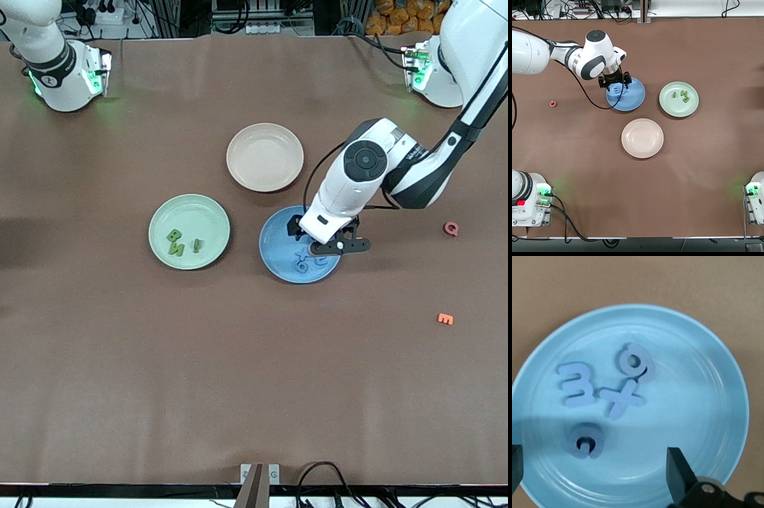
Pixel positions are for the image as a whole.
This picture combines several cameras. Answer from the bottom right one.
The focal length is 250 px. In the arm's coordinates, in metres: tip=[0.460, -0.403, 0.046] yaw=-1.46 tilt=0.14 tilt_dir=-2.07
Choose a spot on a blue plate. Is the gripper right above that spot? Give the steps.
Blue plate: at (722, 401)
Spot straight below the gripper: (592, 430)
Gap right in the picture: about 0.112 m
Gap up in the picture: about 0.022 m
Picture right, in the arm's axes = (cos(yaw), sin(yaw)) = (cos(-1.46), sin(-1.46)) = (0.111, -0.994)
Picture up, in the arm's axes = (-sin(yaw), cos(yaw)) = (0.994, 0.111)
Move = gap right * picture right + gap up * picture up = 0.112 * (0.111, -0.994) + 0.022 * (0.994, 0.111) = (0.034, -0.109) m
Goal = tip + move = (0.460, -0.403) + (0.034, -0.109) = (0.494, -0.512) m
Distance to move = sqrt(0.034^2 + (-0.109)^2) = 0.114 m
Lined up (within 0.02 m)? 0.114 >= 0.02, so no
